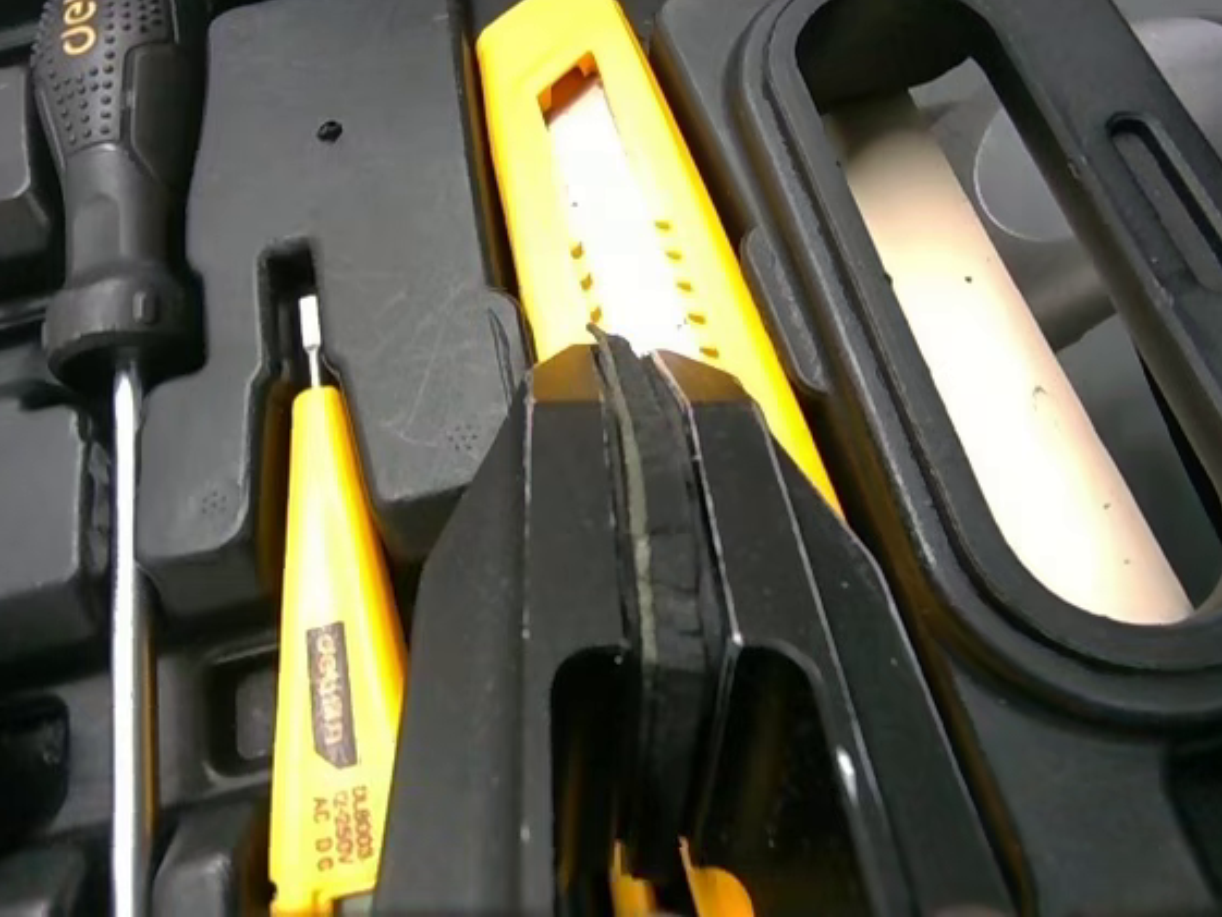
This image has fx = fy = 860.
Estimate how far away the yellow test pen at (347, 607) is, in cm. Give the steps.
True size ≈ 1.3 cm
Opposite edges: (282, 604), (397, 611)
Size in the image = √((397 − 282)² + (611 − 604)²) = 115 px
Depth = focal length × true size ÷ size in the image = 860 × 1.3 ÷ 115 = 9.7 cm
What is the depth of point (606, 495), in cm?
6.7
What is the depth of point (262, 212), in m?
0.117
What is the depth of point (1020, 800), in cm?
8.1
